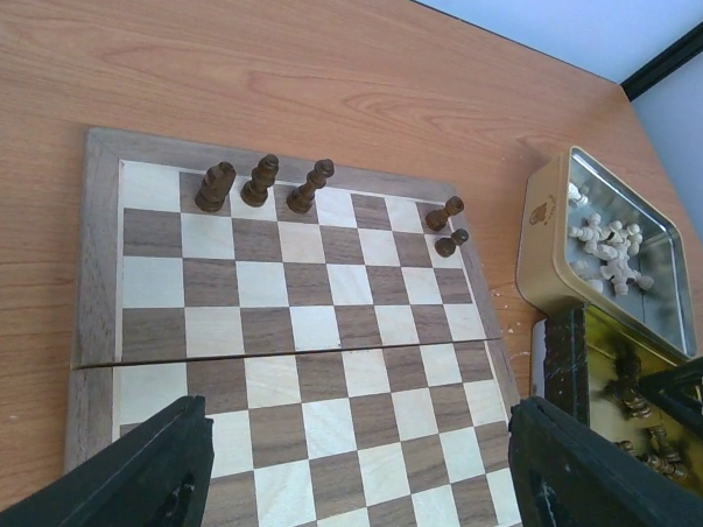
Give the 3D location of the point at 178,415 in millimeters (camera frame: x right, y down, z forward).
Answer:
(-31, 28, 83)

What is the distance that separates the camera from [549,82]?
0.657m

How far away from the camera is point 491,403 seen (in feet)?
1.065

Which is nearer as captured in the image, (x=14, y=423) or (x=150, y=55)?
(x=14, y=423)

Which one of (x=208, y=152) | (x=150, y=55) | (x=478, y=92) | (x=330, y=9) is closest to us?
(x=208, y=152)

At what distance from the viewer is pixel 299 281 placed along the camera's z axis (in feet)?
0.956

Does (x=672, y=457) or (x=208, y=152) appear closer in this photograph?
(x=208, y=152)

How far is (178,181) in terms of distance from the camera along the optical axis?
0.921 feet

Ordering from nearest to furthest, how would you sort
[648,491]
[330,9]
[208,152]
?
[648,491], [208,152], [330,9]

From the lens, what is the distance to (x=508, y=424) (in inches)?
12.78

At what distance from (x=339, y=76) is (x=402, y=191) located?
14.6 cm

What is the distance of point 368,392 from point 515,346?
176mm

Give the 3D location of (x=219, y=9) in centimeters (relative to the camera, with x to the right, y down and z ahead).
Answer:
(-11.5, -22.2, 39.5)

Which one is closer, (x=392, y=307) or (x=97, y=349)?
(x=97, y=349)

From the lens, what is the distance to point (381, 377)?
0.954 ft

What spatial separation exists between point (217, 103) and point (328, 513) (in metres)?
0.294

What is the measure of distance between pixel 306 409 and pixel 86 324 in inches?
4.80

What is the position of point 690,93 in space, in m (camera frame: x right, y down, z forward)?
(0.579, -0.289, 0.762)

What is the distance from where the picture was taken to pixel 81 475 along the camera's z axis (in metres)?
0.063

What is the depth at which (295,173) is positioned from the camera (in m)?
0.328

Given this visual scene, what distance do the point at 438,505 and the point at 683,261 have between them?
0.420 metres

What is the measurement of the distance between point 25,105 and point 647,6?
0.815 metres

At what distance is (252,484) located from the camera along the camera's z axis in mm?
229
